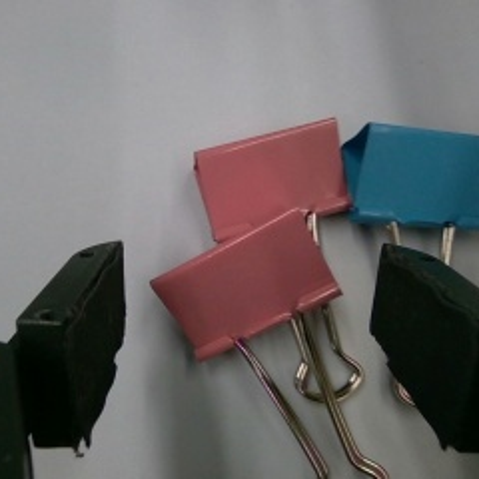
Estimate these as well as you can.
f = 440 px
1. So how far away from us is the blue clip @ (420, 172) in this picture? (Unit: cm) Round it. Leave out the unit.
12
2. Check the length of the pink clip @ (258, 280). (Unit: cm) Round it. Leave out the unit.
4
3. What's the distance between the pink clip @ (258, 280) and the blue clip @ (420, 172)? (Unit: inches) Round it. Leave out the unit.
2
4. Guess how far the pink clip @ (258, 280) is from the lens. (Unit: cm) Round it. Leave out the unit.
11
